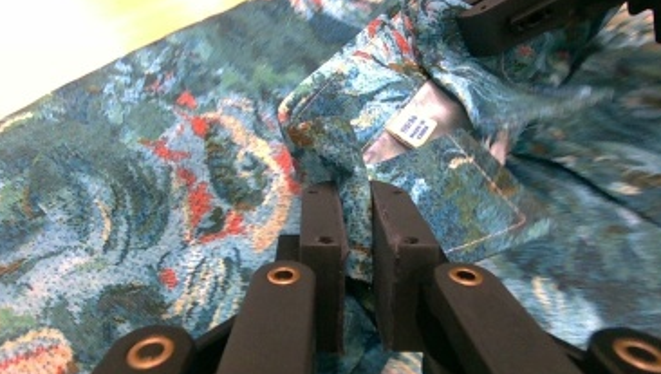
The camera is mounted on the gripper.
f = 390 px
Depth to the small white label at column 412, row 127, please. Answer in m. 0.163 meters.
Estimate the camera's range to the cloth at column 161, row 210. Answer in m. 0.130 meters.
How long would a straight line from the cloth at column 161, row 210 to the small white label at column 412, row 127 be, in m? 0.102 meters.
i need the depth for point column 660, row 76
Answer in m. 0.195 meters.
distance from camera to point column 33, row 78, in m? 0.192 meters.
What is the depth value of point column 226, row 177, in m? 0.131 meters.
